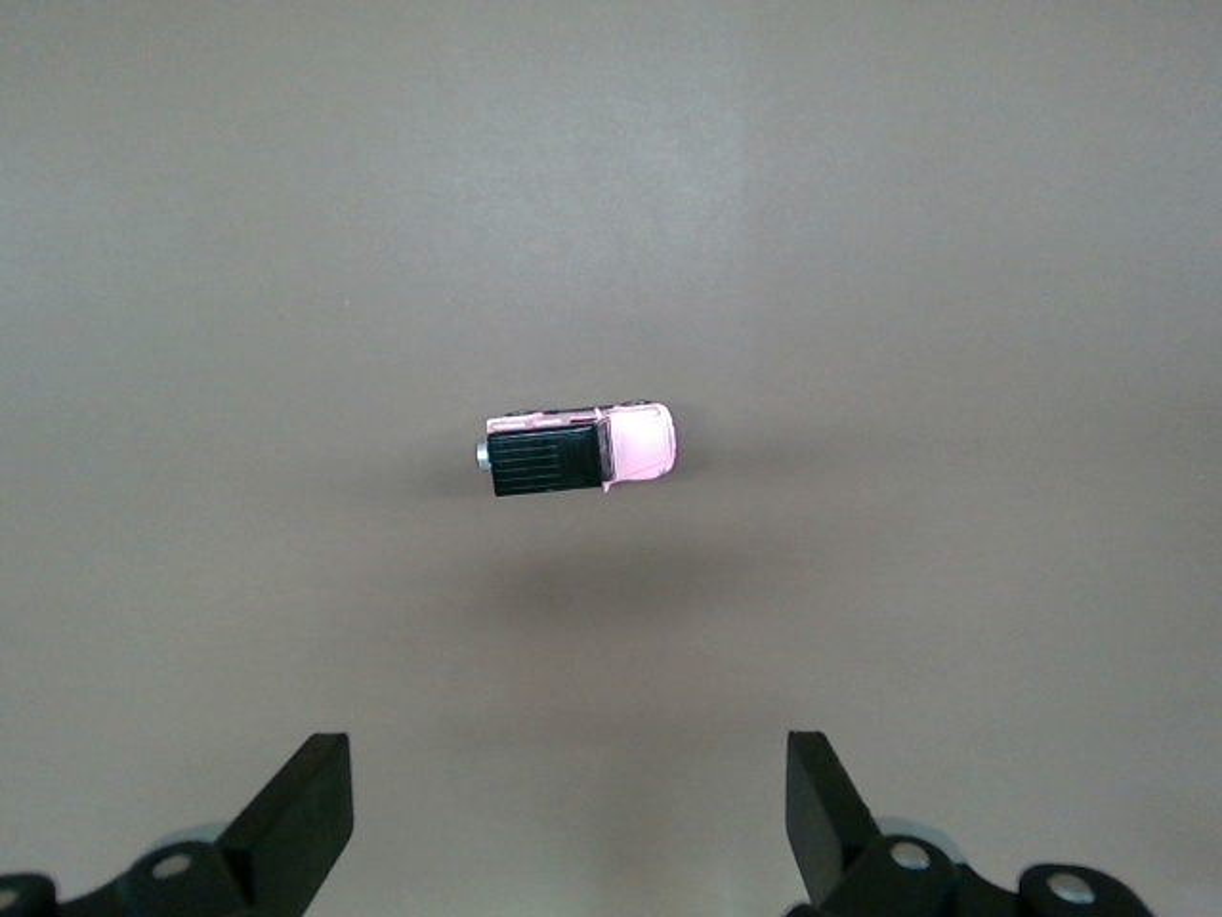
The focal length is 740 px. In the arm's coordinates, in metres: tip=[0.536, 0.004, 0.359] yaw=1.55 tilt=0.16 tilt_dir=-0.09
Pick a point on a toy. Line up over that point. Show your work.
Toy: pixel (604, 447)
Going straight down, the gripper lands at: (606, 441)
Error right in the picture ≈ -0.001 m
Error up in the picture ≈ -0.005 m
Picture right, in the arm's axes = (cos(yaw), sin(yaw)) = (cos(1.55), sin(1.55)) = (0.021, 1.000)
Picture up, in the arm's axes = (-sin(yaw), cos(yaw)) = (-1.000, 0.021)
Move = error right × picture right + error up × picture up = -0.001 × (0.021, 1.000) + (-0.005) × (-1.000, 0.021) = (0.005, -0.001) m
Goal = tip + move = (0.536, 0.004) + (0.005, -0.001) = (0.541, 0.003) m
Length of the move = √(0.005² + (-0.001)²) = 0.005 m
Lined up already (within 0.02 m)? 0.005 < 0.02, so yes
